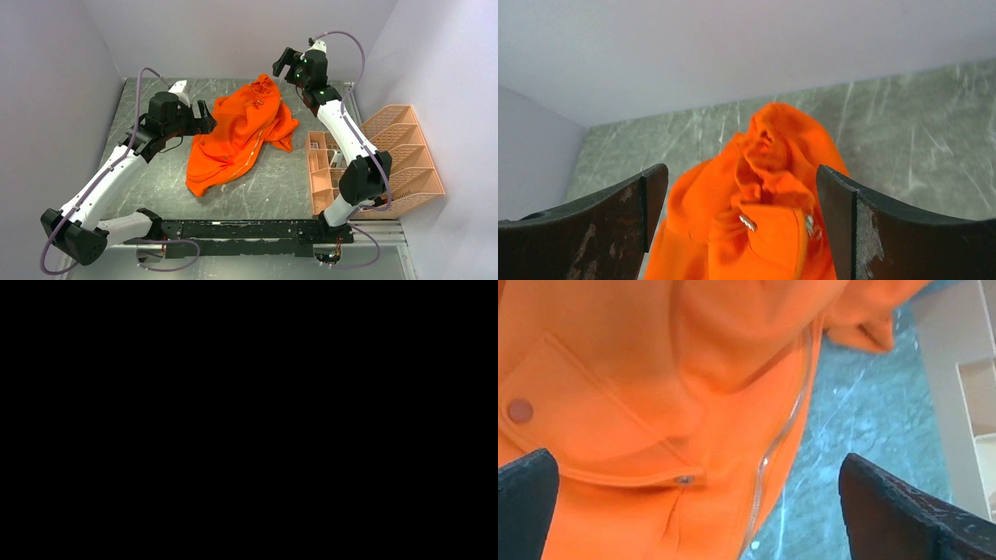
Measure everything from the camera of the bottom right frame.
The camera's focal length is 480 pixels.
**Question:** The zipper @ column 758, row 493 is how far from the camera?
**Answer:** 38.2 centimetres

**Question:** What lateral correction lines the TCP up with the jacket @ column 670, row 298?
**Answer:** Left: 2.8 centimetres

**Question:** Along the approach direction, how far must the gripper still advance to reach the snap @ column 519, row 409?
**Answer:** 11.7 centimetres

**Question:** Determine if the end effector, advanced 10 centimetres along its pointing direction, would still be short of the jacket @ column 670, row 298. (Y/N)
**Answer:** Y

**Question:** Gripper needs to go left or right to reach the zipper @ column 758, row 493?
**Answer:** Right

